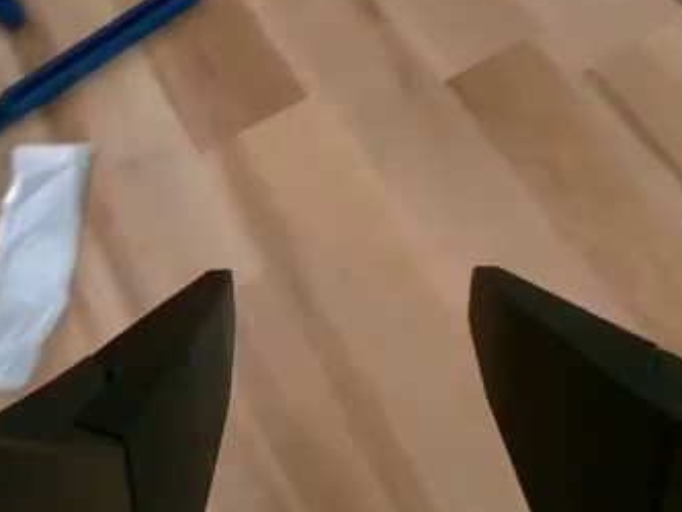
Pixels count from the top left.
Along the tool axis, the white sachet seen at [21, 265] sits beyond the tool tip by 9.5 cm.
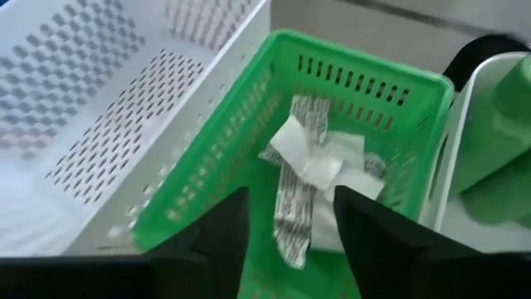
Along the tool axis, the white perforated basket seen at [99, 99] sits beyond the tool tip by 13.4 cm.
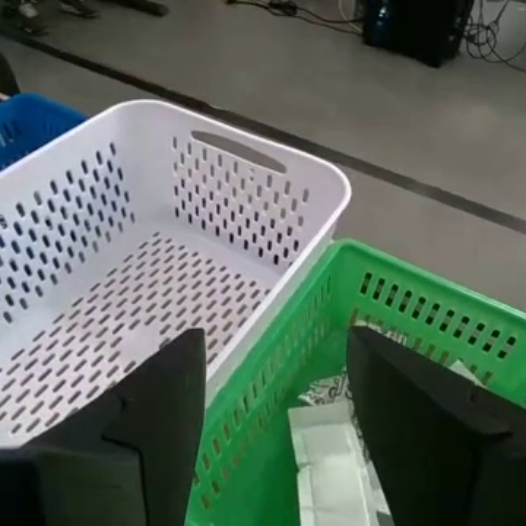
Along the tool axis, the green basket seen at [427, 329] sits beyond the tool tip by 11.3 cm.
